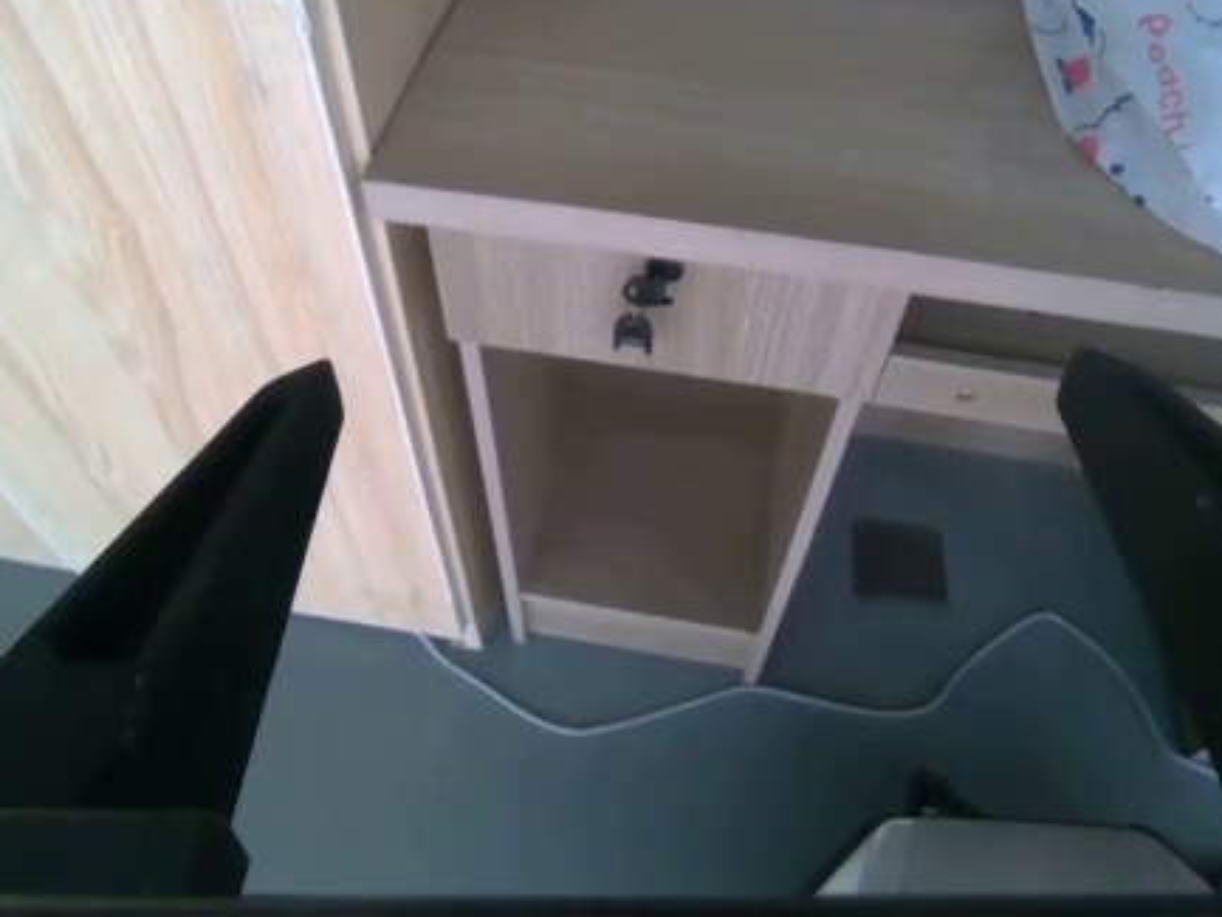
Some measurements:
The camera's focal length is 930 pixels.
> Estimate how far the locked drawer seen at x=712, y=323 lies from the small lock seen at x=630, y=337 in the physical scene. [centimetres]
Around 5.5 cm.
> Longest side of the locked drawer seen at x=712, y=323 — how long? [centimetres]
It's about 29.4 cm long.
